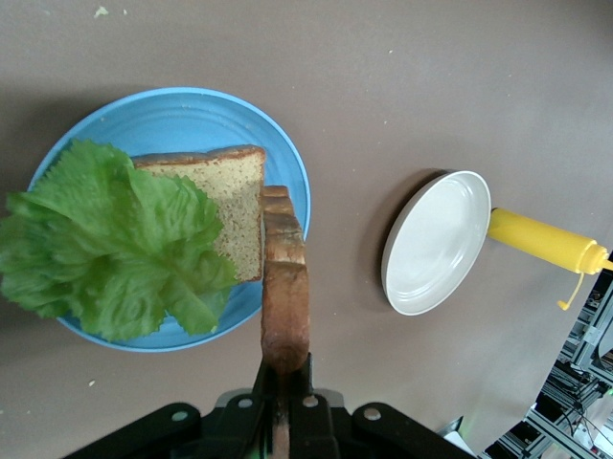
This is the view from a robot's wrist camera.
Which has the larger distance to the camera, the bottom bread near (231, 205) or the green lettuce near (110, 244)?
the bottom bread
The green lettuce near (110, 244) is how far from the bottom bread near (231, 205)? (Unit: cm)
8.4 cm
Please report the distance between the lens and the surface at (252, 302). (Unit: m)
0.333 m
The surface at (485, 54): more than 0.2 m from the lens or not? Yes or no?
yes
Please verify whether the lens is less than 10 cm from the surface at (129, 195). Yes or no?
no
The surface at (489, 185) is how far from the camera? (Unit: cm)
54.5 cm
